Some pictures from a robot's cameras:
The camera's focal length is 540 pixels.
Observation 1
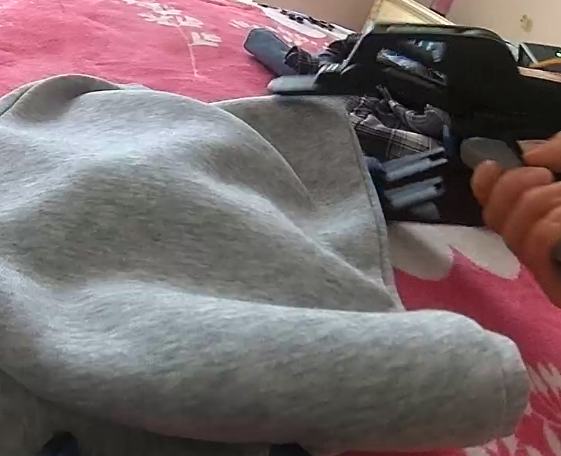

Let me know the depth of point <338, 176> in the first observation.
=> 25.7cm
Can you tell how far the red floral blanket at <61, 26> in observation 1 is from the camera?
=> 45.4cm
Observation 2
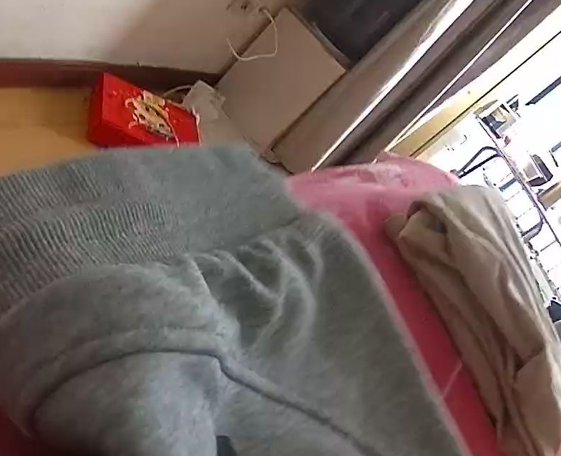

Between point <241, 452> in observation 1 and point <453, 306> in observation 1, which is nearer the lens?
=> Point <241, 452> in observation 1
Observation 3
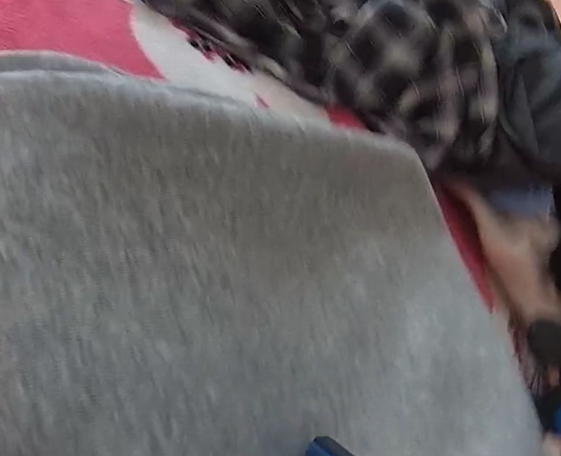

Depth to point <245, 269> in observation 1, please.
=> 16.8cm
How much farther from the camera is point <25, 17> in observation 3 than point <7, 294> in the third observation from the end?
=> 10.8cm
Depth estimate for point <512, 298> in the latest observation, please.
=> 59.3cm
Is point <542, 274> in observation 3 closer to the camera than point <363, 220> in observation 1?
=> No
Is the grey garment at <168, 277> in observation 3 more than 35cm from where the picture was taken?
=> No
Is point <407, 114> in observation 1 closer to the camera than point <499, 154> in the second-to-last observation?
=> Yes
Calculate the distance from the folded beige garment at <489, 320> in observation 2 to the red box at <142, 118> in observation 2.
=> 87.7cm
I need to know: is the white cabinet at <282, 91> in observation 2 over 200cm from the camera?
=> No
